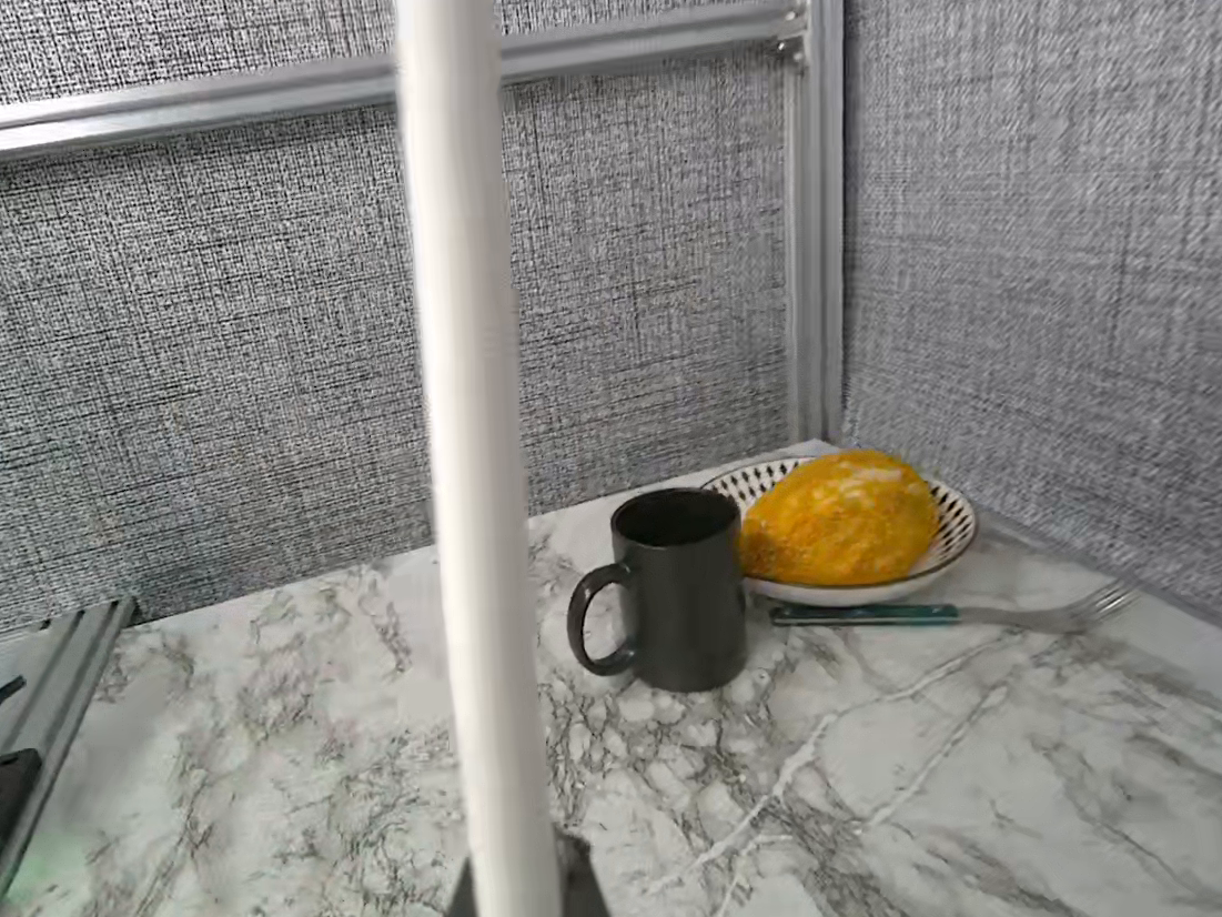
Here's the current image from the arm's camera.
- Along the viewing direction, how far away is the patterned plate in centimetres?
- 49.2 centimeters
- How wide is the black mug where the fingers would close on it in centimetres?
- 10.1 centimeters
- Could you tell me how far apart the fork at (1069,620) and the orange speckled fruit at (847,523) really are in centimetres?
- 14.3 centimeters
